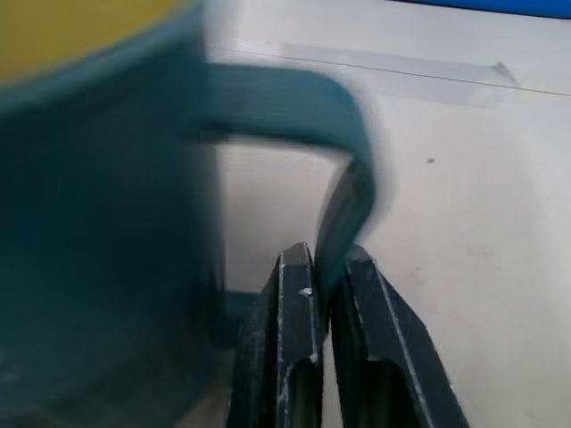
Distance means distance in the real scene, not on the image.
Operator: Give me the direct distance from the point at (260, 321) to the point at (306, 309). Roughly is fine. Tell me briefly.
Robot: Roughly 1 cm in a straight line.
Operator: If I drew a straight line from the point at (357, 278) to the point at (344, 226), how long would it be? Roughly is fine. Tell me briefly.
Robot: Estimated: 1 cm.
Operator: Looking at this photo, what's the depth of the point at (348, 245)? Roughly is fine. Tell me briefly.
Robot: 7 cm.
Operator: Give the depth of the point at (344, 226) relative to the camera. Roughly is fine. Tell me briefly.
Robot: I'd say 7 cm.
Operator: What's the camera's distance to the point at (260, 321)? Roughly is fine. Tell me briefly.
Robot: Its depth is about 7 cm.
